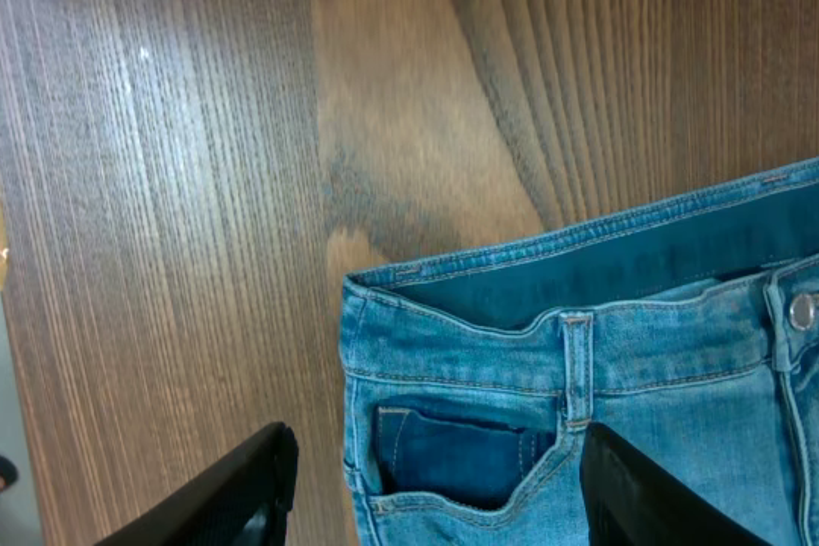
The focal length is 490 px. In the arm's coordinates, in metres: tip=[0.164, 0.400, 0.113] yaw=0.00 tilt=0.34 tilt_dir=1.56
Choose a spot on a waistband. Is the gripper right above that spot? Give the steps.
Waistband: pixel (455, 316)
Spot straight below the gripper: (436, 325)
Error right in the image ≈ 0.008 m
Error up in the image ≈ 0.003 m
Image right, in the arm's axes = (cos(yaw), sin(yaw)) = (cos(0.00), sin(0.00)) = (1.000, 0.000)
Image up, in the arm's axes = (-sin(yaw), cos(yaw)) = (0.000, 1.000)
Move = error right · image right + error up · image up = 0.008 · (1.000, 0.000) + 0.003 · (0.000, 1.000) = (0.008, 0.003) m
Goal = tip + move = (0.164, 0.400) + (0.008, 0.003) = (0.172, 0.403) m
Distance to move = √(0.008² + 0.003²) = 0.009 m
Lined up (within 0.02 m)? 0.009 < 0.02, so yes
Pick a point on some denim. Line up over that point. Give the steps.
Denim: pixel (610, 320)
Spot straight below the gripper: (436, 325)
Error right in the image ≈ 0.073 m
Error up in the image ≈ 0.003 m
Image right, in the arm's axes = (cos(yaw), sin(yaw)) = (cos(0.00), sin(0.00)) = (1.000, 0.000)
Image up, in the arm's axes = (-sin(yaw), cos(yaw)) = (0.000, 1.000)
Move = error right · image right + error up · image up = 0.073 · (1.000, 0.000) + 0.003 · (0.000, 1.000) = (0.073, 0.003) m
Goal = tip + move = (0.164, 0.400) + (0.073, 0.003) = (0.237, 0.403) m
Distance to move = √(0.073² + 0.003²) = 0.073 m
Lined up before moving (within 0.02 m)? 0.073 ≥ 0.02, so no
